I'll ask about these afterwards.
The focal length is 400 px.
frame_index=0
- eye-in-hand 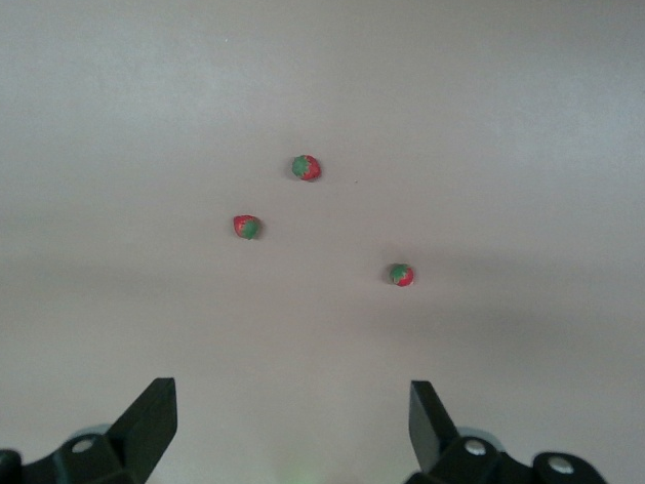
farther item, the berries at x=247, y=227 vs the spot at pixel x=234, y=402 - the spot at pixel x=234, y=402
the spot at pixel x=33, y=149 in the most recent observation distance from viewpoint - 54.5 cm
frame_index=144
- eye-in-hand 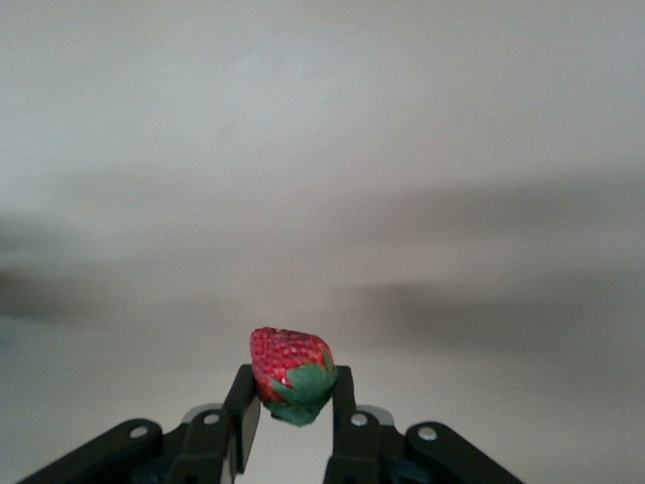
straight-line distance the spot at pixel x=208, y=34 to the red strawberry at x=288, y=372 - 20.7 cm
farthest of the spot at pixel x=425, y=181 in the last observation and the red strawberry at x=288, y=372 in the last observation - the spot at pixel x=425, y=181 in the last observation
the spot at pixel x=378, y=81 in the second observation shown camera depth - 23.1 cm
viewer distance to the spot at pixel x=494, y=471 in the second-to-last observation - 9.7 cm
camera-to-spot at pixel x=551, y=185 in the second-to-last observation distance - 53.3 cm
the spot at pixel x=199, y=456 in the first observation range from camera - 65.4 cm
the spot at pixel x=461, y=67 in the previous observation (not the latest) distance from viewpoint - 50.3 cm
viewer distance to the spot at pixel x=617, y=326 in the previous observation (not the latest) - 57.7 cm
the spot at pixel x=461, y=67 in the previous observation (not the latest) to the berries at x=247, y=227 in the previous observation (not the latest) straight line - 34.6 cm
